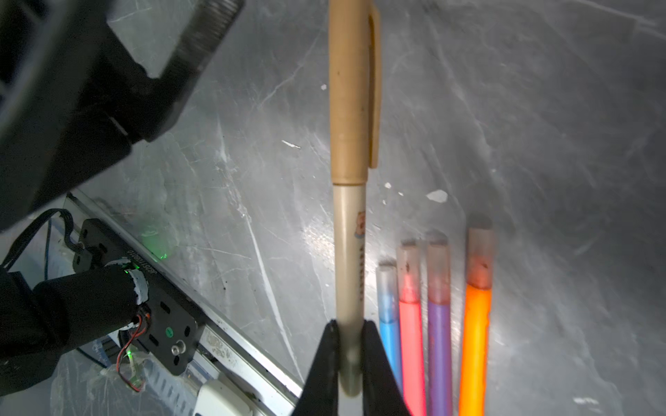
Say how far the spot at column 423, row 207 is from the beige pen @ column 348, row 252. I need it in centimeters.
~10.7 centimeters
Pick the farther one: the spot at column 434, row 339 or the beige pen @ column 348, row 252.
The spot at column 434, row 339
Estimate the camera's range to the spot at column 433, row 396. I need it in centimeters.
~16.0 centimeters
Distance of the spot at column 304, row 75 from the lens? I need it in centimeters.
~19.4 centimeters
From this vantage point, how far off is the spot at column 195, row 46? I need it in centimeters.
~8.3 centimeters
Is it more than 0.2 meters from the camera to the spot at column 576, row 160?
No
